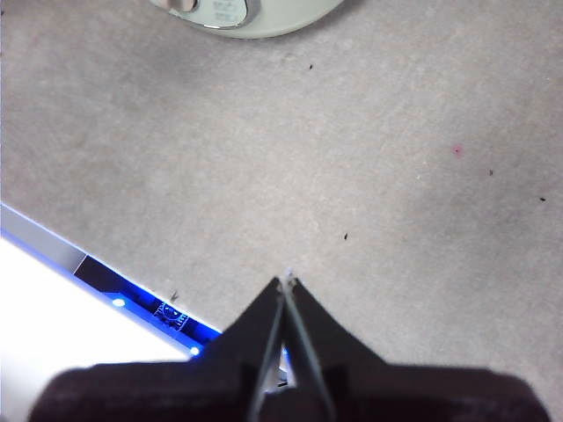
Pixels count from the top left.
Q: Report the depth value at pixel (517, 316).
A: Around 35.9 centimeters.
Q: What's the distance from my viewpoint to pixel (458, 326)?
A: 35.7 centimeters, roughly.
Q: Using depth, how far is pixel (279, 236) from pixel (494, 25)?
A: That's roughly 29.9 centimeters.
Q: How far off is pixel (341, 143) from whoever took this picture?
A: The depth is 37.7 centimeters.
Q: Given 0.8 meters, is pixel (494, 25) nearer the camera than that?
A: yes
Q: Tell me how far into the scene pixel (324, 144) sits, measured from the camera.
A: Maybe 37.6 centimeters.
